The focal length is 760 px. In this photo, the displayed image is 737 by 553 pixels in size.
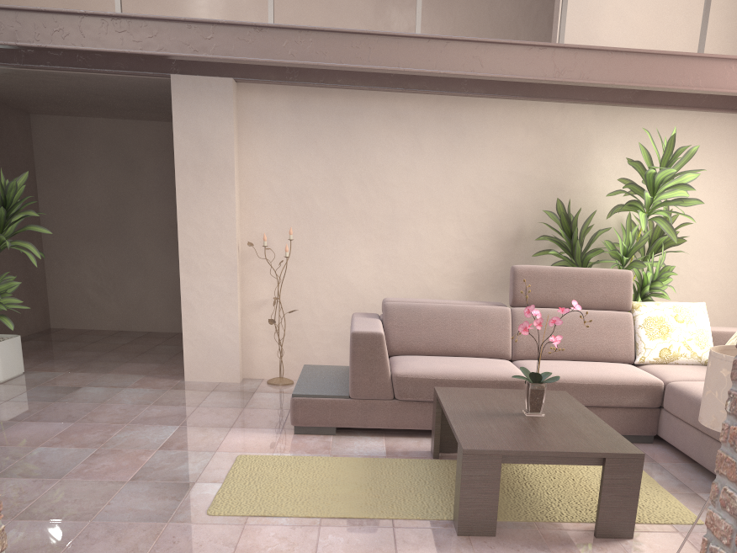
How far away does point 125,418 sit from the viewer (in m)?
4.49

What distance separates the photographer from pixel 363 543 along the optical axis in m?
2.69

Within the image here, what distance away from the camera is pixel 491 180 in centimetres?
580

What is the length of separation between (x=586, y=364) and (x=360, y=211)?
2080 millimetres

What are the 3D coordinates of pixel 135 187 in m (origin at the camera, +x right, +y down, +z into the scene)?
(-2.30, -0.82, 8.17)

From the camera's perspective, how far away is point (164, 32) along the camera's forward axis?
16.5 ft

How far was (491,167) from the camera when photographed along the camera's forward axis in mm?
5794

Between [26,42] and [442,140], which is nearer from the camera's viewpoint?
[26,42]

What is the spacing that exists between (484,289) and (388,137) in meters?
1.26

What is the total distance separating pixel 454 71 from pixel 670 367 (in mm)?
2210

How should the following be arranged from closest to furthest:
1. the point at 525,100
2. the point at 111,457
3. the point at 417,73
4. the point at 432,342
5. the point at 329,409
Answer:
the point at 111,457
the point at 329,409
the point at 432,342
the point at 417,73
the point at 525,100

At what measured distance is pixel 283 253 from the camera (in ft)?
19.1

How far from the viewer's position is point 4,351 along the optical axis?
18.0 ft

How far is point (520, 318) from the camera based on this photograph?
4.82 meters

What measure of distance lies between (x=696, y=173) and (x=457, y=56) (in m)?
1.75

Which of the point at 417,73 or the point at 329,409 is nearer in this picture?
the point at 329,409

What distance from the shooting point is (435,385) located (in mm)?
4205

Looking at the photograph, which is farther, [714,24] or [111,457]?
[714,24]

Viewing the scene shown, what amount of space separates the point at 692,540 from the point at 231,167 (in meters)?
3.95

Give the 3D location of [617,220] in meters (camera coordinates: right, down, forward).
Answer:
(1.84, -0.41, 5.82)

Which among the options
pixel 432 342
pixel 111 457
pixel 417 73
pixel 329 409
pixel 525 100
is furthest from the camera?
pixel 525 100

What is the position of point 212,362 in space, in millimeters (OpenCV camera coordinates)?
(-1139, 622, 5665)

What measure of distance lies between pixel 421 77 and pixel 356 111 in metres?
0.50
